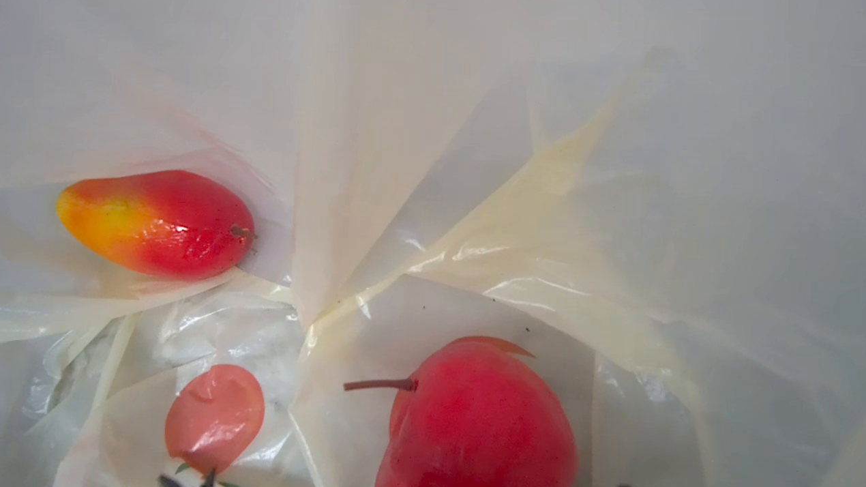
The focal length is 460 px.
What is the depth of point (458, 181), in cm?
22.6
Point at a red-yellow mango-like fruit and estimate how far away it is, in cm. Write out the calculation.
Location: (157, 225)
Opposite edges: (150, 173), (162, 278)
Apparent size = sqrt((162 - 150)^2 + (278 - 173)^2) = 106 px
Physical size: about 4.1 cm
Depth = focal length * physical size / apparent size = 460 * 4.1 / 106 = 17.8 cm
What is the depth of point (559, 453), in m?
0.151
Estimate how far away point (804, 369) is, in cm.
16.7
